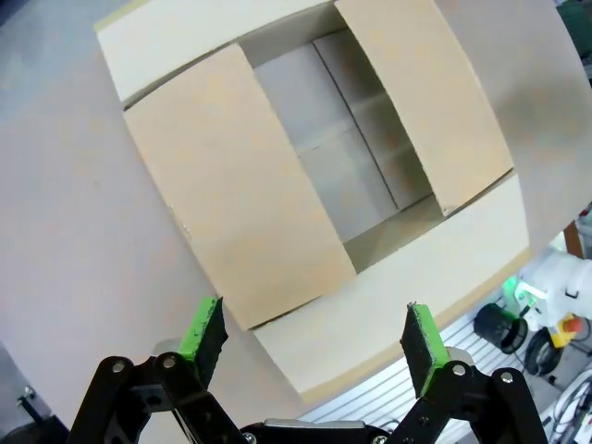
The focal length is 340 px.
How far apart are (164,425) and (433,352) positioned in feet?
1.558

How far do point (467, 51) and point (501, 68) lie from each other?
2.80 inches

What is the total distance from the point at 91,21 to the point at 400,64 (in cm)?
40.9

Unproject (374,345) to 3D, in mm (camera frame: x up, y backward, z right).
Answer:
(-126, -335, 82)

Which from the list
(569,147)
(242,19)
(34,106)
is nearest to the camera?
(242,19)

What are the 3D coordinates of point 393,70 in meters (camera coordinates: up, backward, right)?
(0.151, -0.291, 0.093)

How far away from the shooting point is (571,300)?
0.489 metres

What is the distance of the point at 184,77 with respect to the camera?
0.884 ft

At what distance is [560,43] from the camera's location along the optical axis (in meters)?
0.435

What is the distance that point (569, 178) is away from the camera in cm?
46.8

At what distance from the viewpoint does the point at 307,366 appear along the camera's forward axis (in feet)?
1.077

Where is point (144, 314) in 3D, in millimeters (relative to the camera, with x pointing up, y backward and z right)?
(-115, -401, -201)

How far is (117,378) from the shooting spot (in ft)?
0.273

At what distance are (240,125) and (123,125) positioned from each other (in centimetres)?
19.5

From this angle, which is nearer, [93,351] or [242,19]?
[242,19]

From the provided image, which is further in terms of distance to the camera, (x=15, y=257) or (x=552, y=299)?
(x=552, y=299)

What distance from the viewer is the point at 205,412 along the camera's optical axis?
73 millimetres

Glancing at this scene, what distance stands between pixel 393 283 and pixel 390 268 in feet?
0.055

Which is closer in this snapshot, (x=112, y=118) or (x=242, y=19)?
(x=242, y=19)

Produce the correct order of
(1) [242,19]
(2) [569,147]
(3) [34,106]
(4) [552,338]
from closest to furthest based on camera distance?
(1) [242,19] < (3) [34,106] < (2) [569,147] < (4) [552,338]

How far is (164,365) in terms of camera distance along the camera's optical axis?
91 millimetres

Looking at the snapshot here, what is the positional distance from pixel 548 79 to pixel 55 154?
796mm

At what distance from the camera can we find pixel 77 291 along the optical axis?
384 mm
